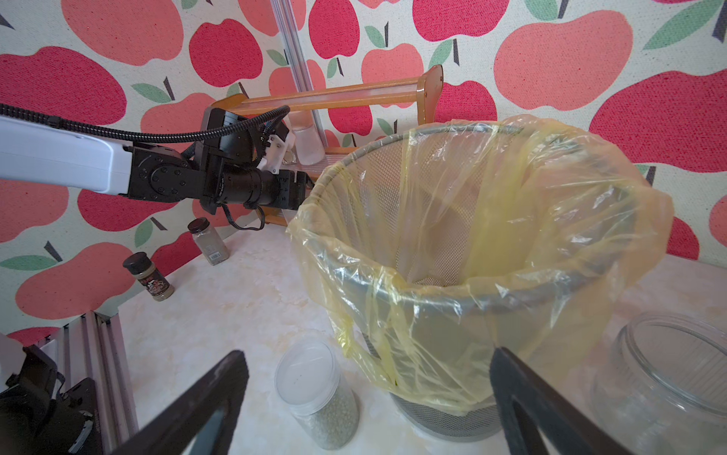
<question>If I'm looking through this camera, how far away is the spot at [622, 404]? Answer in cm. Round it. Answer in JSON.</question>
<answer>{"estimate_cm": 24}</answer>
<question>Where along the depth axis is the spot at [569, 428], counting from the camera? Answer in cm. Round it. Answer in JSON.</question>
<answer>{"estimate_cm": 6}</answer>
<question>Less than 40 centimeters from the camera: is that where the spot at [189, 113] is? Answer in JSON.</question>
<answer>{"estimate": false}</answer>
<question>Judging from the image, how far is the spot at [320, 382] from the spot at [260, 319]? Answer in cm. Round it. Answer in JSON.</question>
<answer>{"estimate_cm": 28}</answer>
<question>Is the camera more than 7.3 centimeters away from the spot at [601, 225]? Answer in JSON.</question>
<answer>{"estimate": true}</answer>
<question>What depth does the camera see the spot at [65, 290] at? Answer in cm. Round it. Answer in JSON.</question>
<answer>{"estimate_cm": 56}</answer>
